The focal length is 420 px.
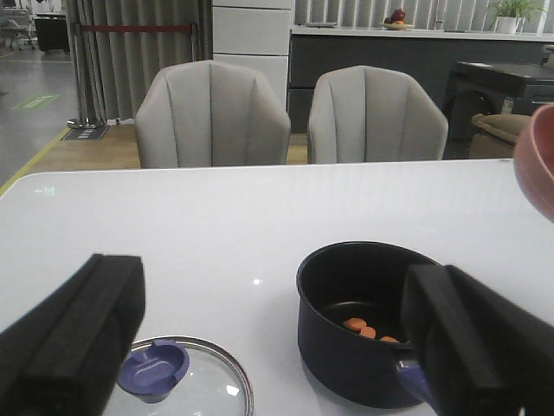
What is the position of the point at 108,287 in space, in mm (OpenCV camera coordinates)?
(-34, 20, 87)

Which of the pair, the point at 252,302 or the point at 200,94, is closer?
the point at 252,302

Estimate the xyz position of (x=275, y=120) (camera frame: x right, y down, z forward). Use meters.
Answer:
(-0.007, -0.207, 1.298)

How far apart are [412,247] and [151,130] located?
32.93 inches

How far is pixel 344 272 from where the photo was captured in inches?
19.91

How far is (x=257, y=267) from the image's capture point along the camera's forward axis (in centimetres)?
59.7

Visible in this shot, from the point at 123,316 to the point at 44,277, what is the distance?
54.9cm

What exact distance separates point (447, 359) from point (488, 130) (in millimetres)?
1890

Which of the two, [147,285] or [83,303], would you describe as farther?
[147,285]

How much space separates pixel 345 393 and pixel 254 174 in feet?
1.89

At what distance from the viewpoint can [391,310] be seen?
1.668ft

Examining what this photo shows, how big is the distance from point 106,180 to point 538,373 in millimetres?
873

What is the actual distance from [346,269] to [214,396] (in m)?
0.20

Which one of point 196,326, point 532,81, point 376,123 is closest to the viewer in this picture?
point 196,326

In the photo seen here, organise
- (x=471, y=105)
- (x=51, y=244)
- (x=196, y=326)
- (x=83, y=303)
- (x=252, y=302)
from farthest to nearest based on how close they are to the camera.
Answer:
1. (x=471, y=105)
2. (x=51, y=244)
3. (x=252, y=302)
4. (x=196, y=326)
5. (x=83, y=303)

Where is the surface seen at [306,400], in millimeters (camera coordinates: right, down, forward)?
(27, 198, 400)

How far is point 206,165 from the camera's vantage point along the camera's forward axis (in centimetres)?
137.2

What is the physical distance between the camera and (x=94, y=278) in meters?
0.09

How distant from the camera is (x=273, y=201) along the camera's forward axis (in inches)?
31.48

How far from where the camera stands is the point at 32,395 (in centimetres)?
6.7

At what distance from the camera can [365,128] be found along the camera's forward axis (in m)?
1.44

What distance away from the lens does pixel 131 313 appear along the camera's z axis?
0.09 meters

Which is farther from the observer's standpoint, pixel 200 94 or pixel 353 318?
pixel 200 94
